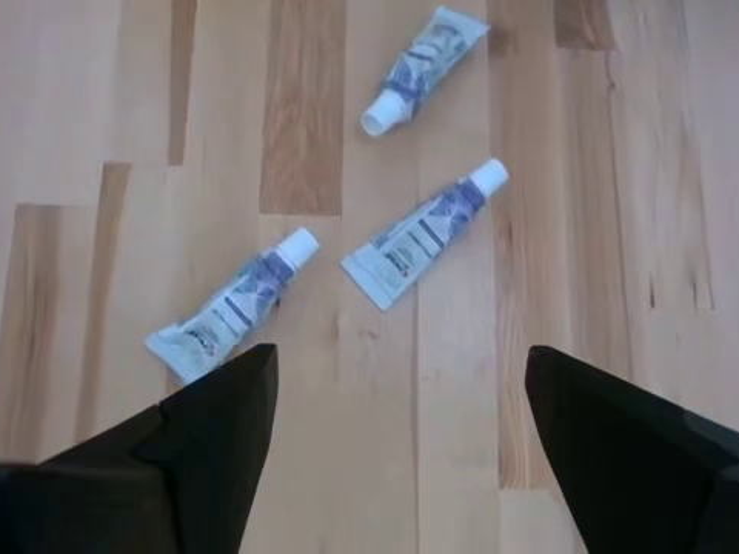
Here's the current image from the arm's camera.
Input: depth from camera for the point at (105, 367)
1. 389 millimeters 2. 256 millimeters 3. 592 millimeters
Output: 2
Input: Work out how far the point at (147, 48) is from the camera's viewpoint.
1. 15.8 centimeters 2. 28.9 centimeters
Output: 2
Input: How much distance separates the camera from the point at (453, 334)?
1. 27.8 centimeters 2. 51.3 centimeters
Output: 1
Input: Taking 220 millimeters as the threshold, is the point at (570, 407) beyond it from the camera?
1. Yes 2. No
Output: 2
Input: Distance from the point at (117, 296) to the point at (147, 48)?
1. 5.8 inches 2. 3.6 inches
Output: 1
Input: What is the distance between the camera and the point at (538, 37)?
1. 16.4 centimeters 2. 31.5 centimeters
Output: 2
